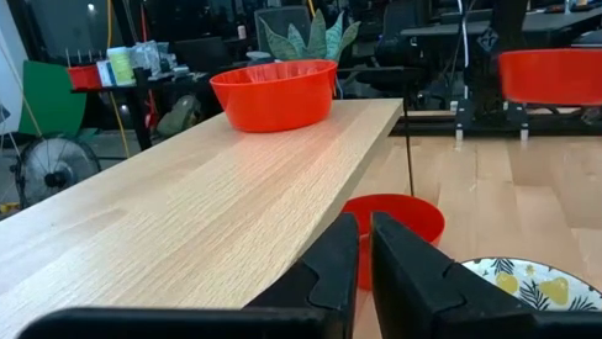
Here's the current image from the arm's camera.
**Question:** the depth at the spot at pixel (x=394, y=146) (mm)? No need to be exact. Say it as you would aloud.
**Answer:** Seven hundred seven millimetres

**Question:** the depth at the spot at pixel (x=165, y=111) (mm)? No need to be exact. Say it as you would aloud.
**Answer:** Three thousand two hundred fifty-six millimetres

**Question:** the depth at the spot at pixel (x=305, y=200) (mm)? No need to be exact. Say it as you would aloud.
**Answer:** Two hundred thirty-one millimetres

